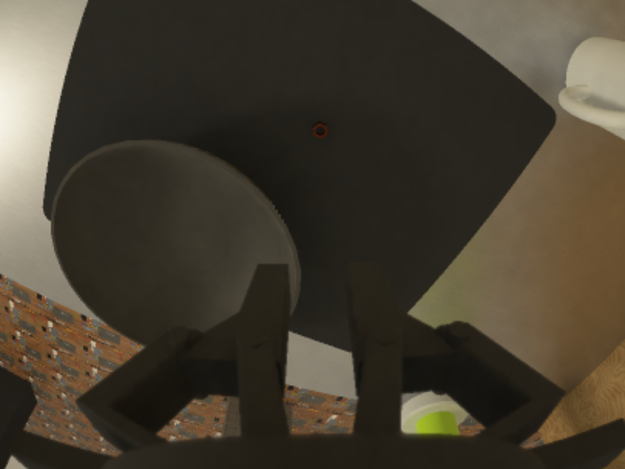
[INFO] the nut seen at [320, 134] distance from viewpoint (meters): 0.248
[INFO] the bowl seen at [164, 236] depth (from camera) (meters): 0.294
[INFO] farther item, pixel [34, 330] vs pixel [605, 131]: pixel [34, 330]
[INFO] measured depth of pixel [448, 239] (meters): 0.297
